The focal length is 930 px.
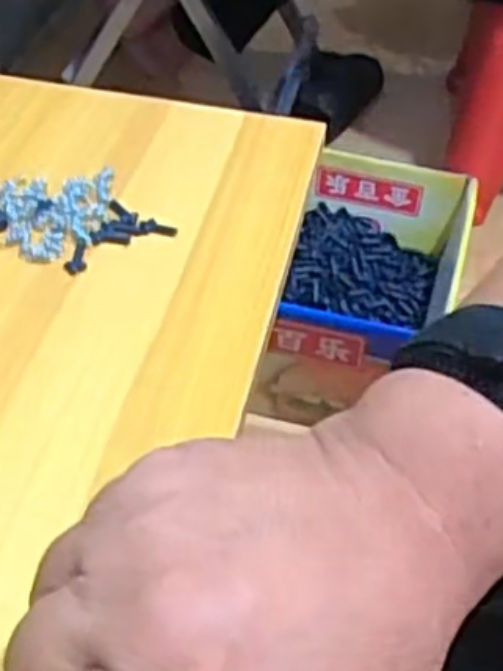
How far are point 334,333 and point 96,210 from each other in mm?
451

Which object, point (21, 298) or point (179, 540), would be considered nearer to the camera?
point (179, 540)

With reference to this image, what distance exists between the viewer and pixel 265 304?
1.401 feet

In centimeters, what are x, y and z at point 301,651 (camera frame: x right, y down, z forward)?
(1.1, 6.7, 21.7)

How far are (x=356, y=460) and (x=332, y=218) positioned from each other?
84.6cm

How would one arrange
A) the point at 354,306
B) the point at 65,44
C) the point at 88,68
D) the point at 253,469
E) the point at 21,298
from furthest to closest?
1. the point at 65,44
2. the point at 88,68
3. the point at 354,306
4. the point at 21,298
5. the point at 253,469

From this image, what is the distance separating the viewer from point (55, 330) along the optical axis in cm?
42.6

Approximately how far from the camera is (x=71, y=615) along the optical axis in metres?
0.224

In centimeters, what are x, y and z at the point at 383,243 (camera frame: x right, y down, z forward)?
(15.3, -10.8, 107.5)

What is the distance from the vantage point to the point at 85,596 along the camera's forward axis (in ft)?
0.736

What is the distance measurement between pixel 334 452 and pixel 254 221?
0.729 ft

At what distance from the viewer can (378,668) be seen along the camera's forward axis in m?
0.225

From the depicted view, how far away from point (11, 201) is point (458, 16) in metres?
1.270

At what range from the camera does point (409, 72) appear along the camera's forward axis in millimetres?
1436

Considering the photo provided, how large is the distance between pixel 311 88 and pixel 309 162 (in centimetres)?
87.2

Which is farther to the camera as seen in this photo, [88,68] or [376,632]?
[88,68]

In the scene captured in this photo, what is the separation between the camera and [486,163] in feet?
3.601

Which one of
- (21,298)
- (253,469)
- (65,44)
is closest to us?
(253,469)

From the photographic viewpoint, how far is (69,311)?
17.06 inches

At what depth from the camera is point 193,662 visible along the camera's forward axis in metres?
0.207

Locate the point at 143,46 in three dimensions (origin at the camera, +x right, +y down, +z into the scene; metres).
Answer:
(-0.166, -0.443, 1.381)

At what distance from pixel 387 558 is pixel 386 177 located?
0.855 m

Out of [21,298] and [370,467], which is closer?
[370,467]
